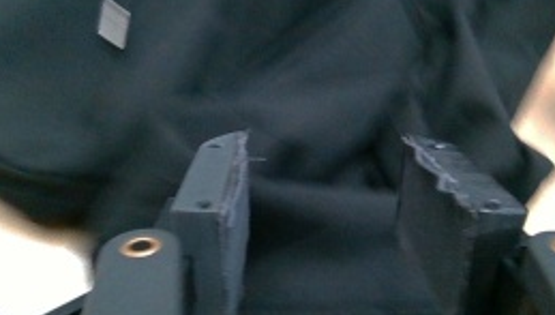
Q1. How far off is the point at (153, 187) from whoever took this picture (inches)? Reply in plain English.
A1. Along the camera's viewing axis, the point at (153, 187) is 6.4in out.

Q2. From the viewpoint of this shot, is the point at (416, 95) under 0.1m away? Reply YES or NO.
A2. NO

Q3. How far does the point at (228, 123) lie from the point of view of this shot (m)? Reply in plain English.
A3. Relative to the camera, the point at (228, 123) sits at a depth of 0.190m.

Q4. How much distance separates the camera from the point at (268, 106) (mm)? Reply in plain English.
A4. In this image, the depth of the point at (268, 106) is roughly 203mm.

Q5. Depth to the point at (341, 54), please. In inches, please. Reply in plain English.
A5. The range from the camera to the point at (341, 54) is 9.4in.

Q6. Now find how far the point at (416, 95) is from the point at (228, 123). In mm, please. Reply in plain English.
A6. The direct distance between the point at (228, 123) and the point at (416, 95) works out to 115mm.

